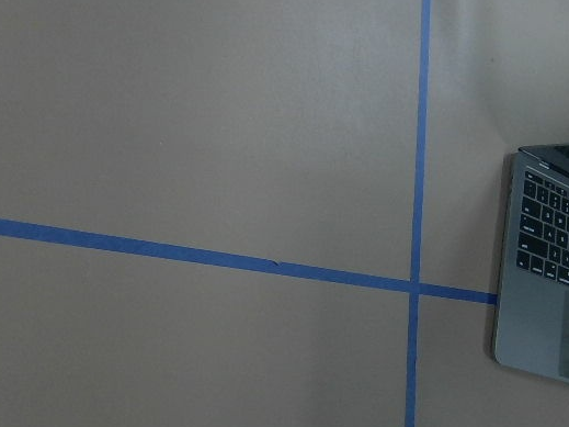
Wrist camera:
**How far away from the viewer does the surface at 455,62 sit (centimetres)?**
about 50.0 centimetres

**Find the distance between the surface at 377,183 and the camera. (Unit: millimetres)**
about 440 millimetres

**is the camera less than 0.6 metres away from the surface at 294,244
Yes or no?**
yes

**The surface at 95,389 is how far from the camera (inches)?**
about 12.7 inches

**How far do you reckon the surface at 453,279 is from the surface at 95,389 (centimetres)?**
about 31.0 centimetres

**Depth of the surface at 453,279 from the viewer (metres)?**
about 0.464 metres

